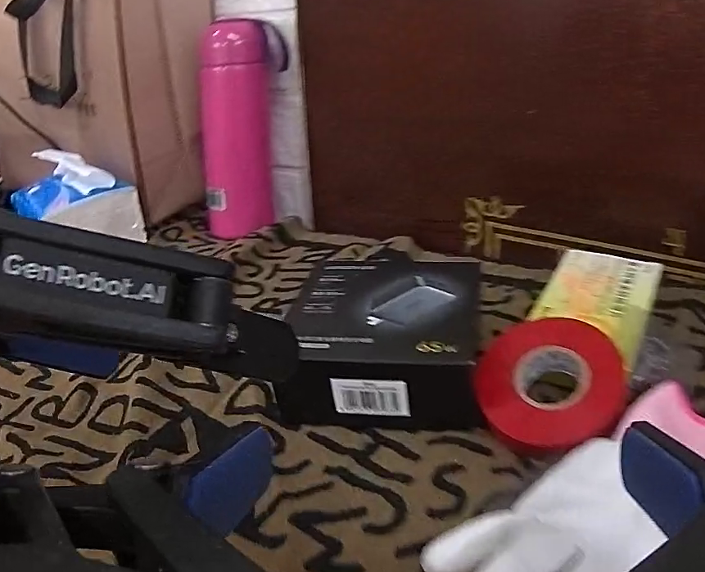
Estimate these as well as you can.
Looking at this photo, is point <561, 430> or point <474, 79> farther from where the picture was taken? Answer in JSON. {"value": "point <474, 79>"}
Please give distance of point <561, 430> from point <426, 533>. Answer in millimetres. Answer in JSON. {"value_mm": 78}
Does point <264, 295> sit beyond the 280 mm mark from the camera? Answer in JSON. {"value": true}
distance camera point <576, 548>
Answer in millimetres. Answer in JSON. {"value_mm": 192}
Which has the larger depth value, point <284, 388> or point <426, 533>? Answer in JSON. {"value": "point <284, 388>"}
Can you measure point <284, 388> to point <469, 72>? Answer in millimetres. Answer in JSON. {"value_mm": 274}
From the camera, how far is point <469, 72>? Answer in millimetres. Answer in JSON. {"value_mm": 432}
